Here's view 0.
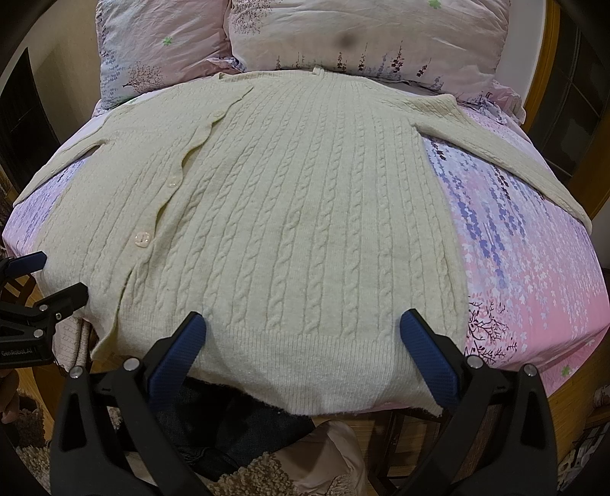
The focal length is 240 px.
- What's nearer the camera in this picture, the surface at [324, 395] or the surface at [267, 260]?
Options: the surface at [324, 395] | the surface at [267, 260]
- the surface at [324, 395]
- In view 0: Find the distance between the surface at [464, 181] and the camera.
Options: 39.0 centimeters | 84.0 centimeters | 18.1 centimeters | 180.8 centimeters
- 18.1 centimeters
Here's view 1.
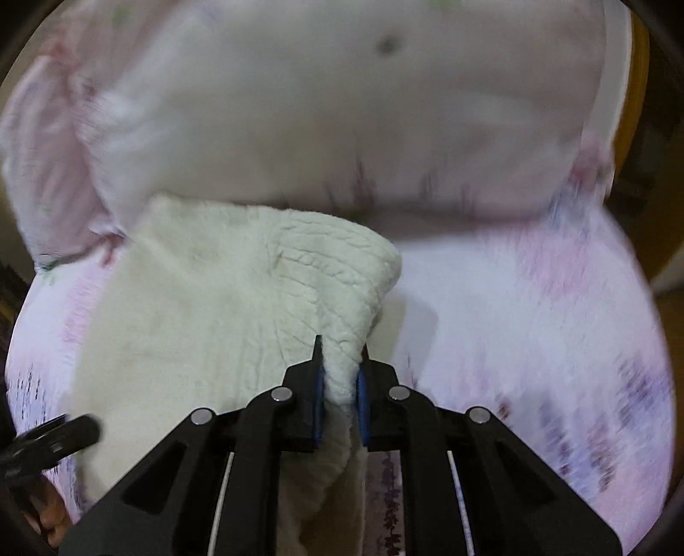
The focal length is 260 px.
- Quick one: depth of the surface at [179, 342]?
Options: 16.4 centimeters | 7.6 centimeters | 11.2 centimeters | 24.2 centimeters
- 11.2 centimeters
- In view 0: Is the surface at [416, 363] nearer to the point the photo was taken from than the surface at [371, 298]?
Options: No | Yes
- Yes
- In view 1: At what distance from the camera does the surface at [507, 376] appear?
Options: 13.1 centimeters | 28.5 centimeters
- 13.1 centimeters
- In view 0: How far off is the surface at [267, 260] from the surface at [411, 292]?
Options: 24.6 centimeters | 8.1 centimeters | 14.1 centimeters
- 8.1 centimeters
